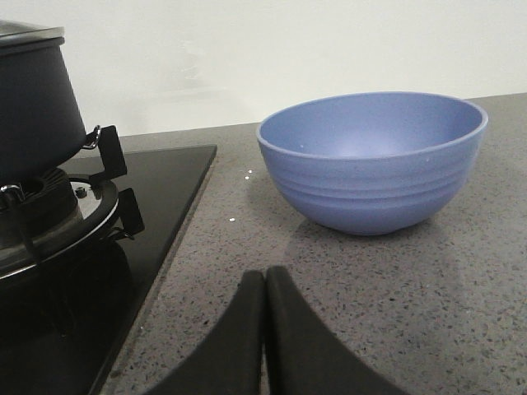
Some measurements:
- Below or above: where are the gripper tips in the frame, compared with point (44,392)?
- The gripper tips appear above point (44,392) in the frame.
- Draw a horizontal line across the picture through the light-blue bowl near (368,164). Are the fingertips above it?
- No.
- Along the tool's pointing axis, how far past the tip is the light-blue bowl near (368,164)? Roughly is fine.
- About 0.10m along the axis.
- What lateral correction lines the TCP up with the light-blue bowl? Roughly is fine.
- 0.05m to the right.
